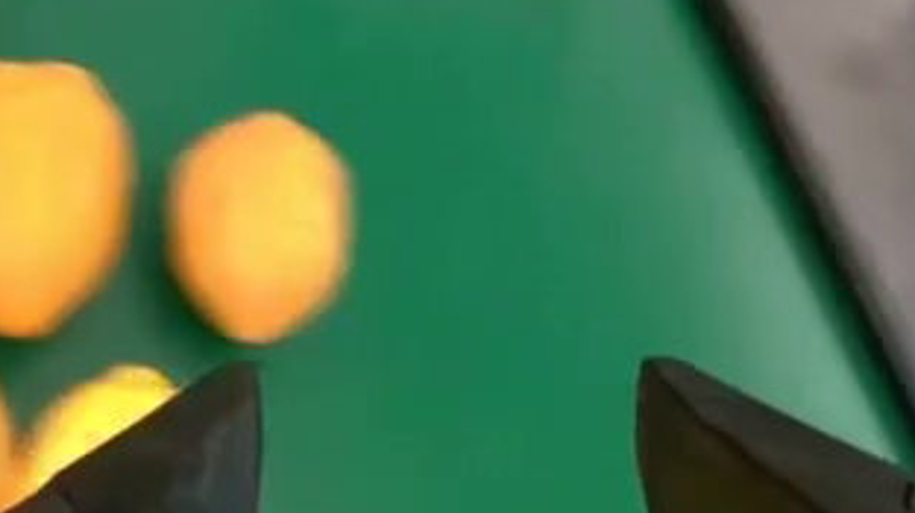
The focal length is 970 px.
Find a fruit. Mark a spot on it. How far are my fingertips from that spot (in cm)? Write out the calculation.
Where the fingertips would meet: pixel (454, 417), depth ~ 10.9 cm
Fruit: pixel (10, 186), depth ~ 31.6 cm
Forward = object depth - fingertip depth = 31.6 - 10.9 = 20.7 cm
Right of the fingertips ~ -12.6 cm
Down from the fingertips ~ -4.1 cm
Total distance = sqrt(forward**2 + right**2 + down**2) = sqrt(20.7**2 + (-12.6)**2 + (-4.1)**2) = 24.6 cm
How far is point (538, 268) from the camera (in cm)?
49.4
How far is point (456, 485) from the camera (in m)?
0.42
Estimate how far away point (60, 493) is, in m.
0.07
